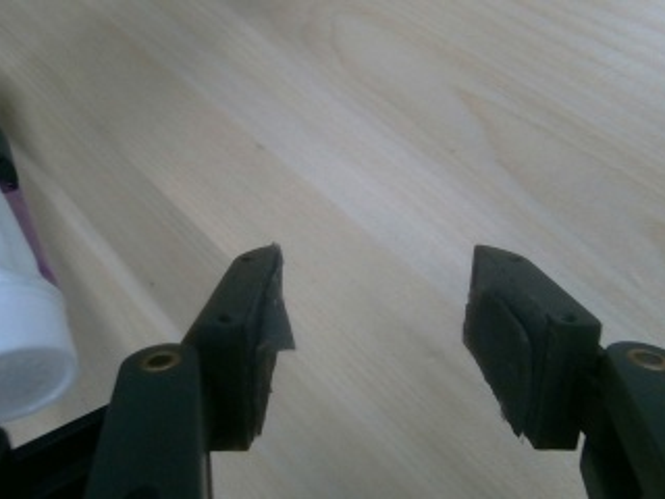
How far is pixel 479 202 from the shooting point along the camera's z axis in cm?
16.6

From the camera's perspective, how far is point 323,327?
16.2cm

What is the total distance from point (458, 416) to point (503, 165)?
0.303 ft

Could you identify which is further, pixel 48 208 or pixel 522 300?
pixel 48 208

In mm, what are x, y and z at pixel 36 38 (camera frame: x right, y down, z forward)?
(-157, -112, 239)

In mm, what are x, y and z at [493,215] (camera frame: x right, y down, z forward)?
(59, -12, 164)

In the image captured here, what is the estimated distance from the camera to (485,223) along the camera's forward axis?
163 mm

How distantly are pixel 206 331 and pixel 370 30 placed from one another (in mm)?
176

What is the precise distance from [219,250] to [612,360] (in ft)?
0.470

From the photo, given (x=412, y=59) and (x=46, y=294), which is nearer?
(x=46, y=294)

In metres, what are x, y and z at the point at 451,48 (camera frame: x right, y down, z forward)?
(0.051, -0.085, 0.191)

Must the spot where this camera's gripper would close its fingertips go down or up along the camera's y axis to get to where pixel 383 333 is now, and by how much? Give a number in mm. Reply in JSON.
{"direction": "down", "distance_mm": 23}

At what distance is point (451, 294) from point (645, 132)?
9.4 cm

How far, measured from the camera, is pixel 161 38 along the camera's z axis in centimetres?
22.3

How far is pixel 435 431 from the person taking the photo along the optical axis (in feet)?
0.473

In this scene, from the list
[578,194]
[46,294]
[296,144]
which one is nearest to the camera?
[46,294]

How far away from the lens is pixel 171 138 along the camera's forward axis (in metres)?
0.201

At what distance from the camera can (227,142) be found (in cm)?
19.5

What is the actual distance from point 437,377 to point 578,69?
0.435 ft

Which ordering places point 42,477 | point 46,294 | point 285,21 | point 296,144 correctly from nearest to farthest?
point 42,477 → point 46,294 → point 296,144 → point 285,21

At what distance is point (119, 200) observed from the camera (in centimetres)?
19.5

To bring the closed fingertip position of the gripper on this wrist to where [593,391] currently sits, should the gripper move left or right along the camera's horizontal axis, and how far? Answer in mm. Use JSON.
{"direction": "right", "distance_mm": 30}

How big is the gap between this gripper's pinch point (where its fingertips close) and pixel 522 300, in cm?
4.2

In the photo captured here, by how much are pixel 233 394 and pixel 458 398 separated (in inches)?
3.84

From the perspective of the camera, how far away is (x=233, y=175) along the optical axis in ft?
0.620

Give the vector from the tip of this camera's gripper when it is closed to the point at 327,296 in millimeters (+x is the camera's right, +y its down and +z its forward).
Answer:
(-11, 11, 53)

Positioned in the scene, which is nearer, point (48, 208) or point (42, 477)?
point (42, 477)
